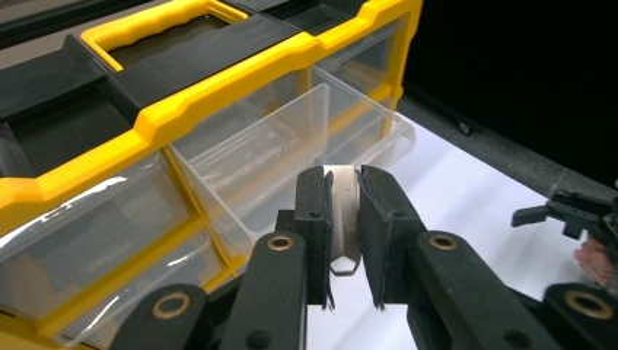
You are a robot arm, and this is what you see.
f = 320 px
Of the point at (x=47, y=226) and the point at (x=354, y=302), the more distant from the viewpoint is the point at (x=354, y=302).
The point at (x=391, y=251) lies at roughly 76 millimetres from the camera.
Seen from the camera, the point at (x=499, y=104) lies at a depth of 1314 millimetres.
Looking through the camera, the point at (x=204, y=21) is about 284 millimetres away.
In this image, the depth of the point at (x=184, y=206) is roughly 236 millimetres.
